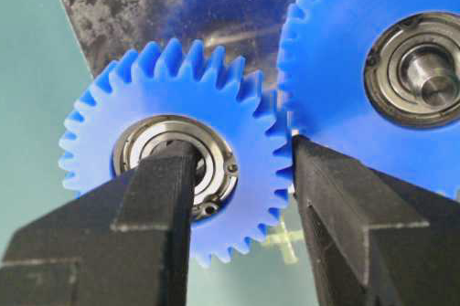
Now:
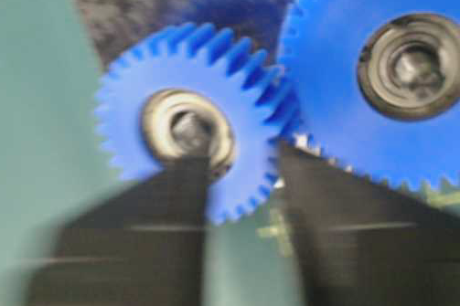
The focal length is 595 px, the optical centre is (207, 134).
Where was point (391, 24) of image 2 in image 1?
[401, 24]
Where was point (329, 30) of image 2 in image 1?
[333, 32]
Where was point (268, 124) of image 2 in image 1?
[269, 135]
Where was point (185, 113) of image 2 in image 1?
moved
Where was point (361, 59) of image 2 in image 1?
[368, 63]
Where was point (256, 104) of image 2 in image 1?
[254, 115]
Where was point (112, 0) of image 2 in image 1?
[103, 0]
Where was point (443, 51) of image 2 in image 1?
[458, 53]
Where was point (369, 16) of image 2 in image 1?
[377, 17]
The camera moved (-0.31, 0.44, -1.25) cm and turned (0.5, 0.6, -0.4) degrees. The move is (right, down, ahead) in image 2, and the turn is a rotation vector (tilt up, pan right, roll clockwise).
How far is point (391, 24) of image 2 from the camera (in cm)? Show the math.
In image 1: (401, 24)
Lens distortion: small
Without the rotation = (401, 24) rotated by (-0.5, -0.6, 0.4) degrees = (395, 31)
Shift in y = 31 - 24 = 7 px, too small to triangulate
Depth ≈ 17.3 cm
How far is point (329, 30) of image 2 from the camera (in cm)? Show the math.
In image 1: (333, 32)
Lens distortion: small
Without the rotation = (333, 32) rotated by (-0.5, -0.6, 0.4) degrees = (327, 38)
Shift in y = 38 - 30 = 8 px, too small to triangulate
Depth ≈ 17.6 cm
